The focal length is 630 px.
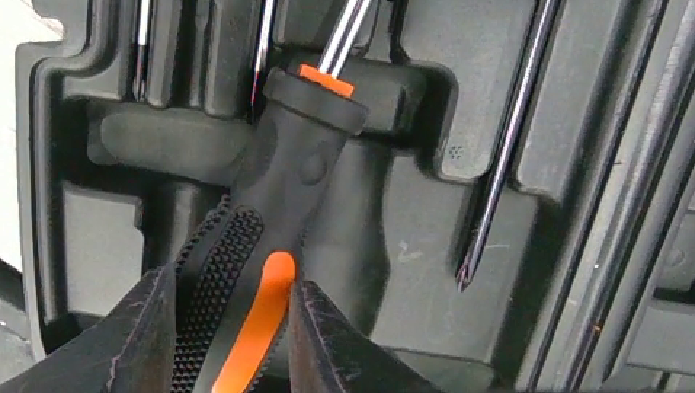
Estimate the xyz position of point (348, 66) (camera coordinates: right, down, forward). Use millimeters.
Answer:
(0, -32, 156)

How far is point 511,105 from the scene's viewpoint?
0.527 feet

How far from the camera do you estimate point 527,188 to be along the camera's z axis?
0.167 m

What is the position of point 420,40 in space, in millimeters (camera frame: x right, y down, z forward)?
(17, -37, 153)

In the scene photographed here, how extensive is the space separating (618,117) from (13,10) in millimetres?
160

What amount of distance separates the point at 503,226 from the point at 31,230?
12.5 cm

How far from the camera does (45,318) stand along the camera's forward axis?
0.164 metres

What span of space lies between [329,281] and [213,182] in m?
0.043

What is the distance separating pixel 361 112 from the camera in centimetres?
14.6

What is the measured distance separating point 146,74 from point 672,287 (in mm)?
150

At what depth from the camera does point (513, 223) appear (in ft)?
0.577

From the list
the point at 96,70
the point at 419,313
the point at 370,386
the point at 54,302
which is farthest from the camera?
the point at 419,313

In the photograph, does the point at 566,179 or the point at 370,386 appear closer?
the point at 370,386

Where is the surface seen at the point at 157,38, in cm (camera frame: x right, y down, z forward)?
(-4.5, -3.8, 14.6)

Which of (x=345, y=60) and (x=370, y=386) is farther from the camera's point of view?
(x=345, y=60)

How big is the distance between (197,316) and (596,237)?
100 millimetres

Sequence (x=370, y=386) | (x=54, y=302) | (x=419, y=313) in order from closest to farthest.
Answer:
1. (x=370, y=386)
2. (x=54, y=302)
3. (x=419, y=313)

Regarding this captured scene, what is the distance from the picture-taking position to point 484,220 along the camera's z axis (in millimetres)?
173

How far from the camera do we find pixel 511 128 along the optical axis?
0.162 m

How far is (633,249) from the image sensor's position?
0.167 metres

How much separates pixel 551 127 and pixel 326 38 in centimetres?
5.9

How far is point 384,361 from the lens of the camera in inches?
3.58

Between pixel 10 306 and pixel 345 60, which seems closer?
pixel 345 60
